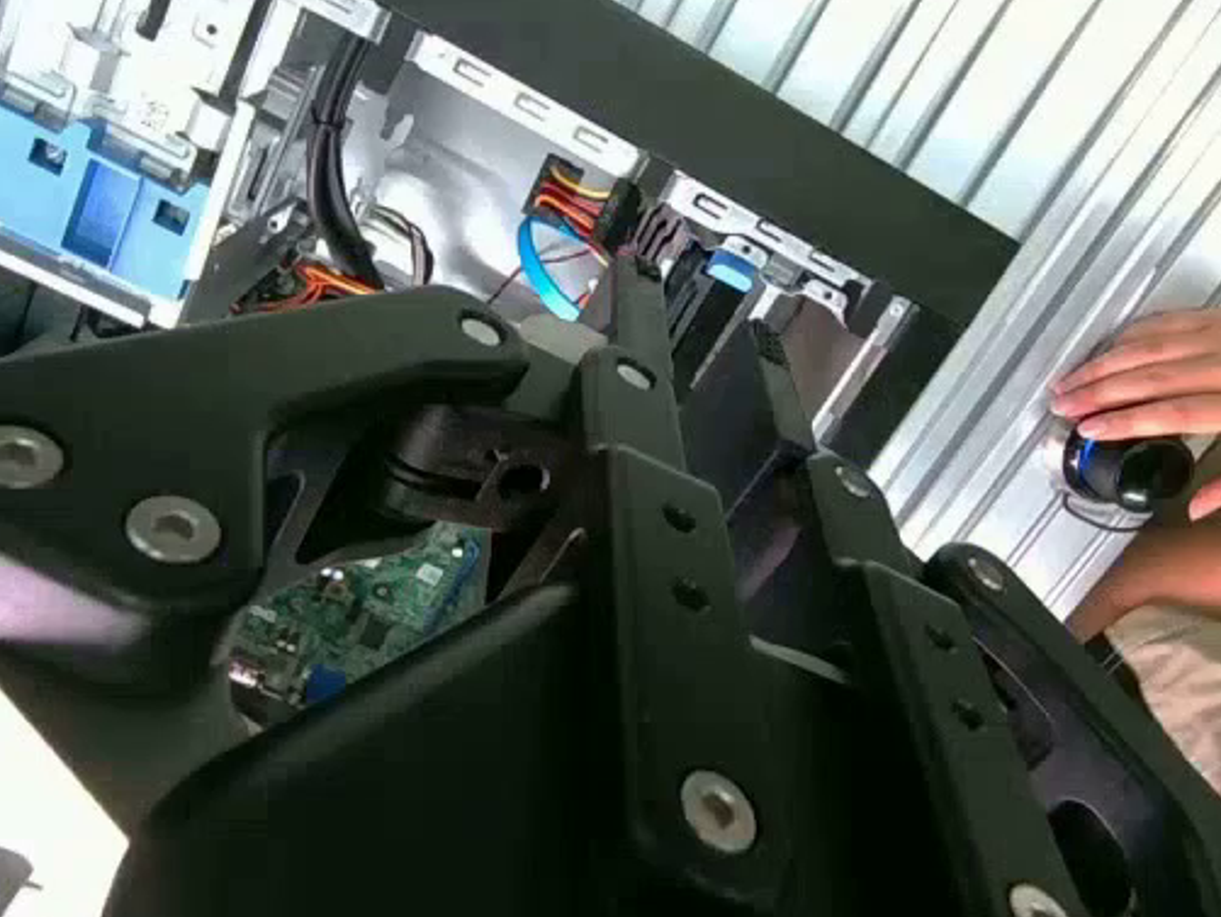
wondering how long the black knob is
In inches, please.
1.8
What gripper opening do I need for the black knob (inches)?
1.1
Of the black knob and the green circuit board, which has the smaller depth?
black knob
